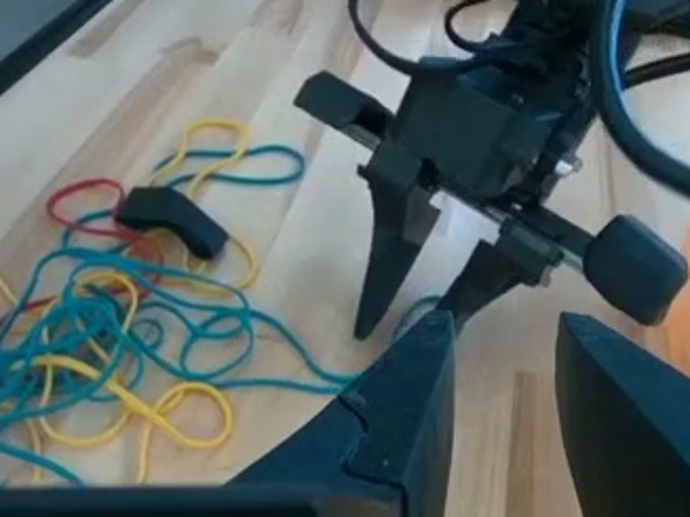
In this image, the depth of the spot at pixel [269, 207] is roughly 38.5 cm.
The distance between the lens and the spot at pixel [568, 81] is 26.1 cm.
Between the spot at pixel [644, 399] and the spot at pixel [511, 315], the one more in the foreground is the spot at pixel [644, 399].
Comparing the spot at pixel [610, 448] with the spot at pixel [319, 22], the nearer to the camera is the spot at pixel [610, 448].
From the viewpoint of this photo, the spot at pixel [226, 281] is 34.7 cm away.
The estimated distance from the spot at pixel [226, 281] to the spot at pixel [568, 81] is 18.6 cm.
